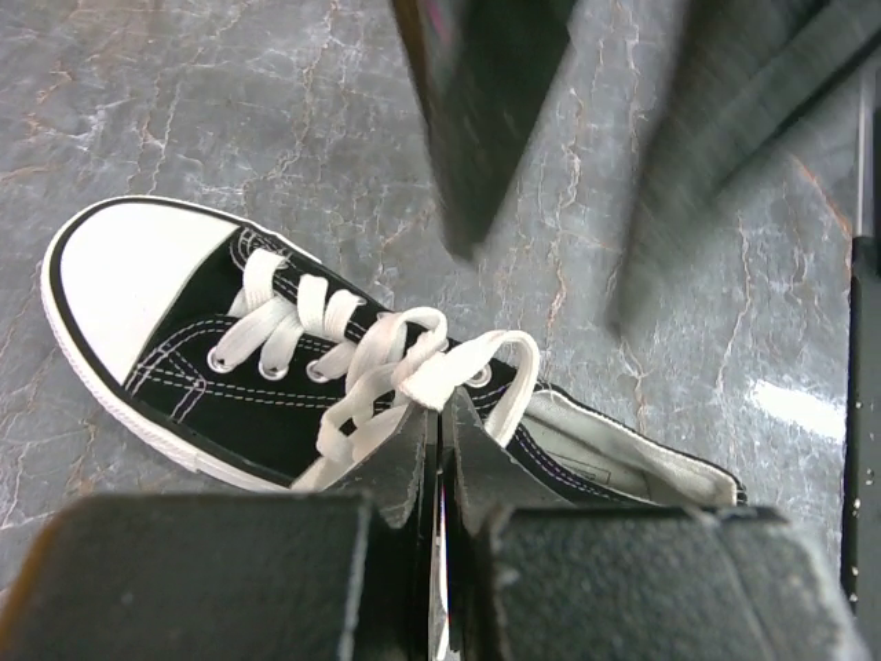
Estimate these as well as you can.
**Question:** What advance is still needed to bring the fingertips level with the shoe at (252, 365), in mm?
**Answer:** 28 mm forward.

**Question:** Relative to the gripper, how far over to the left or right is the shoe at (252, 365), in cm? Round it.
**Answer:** Roughly 7 cm left.

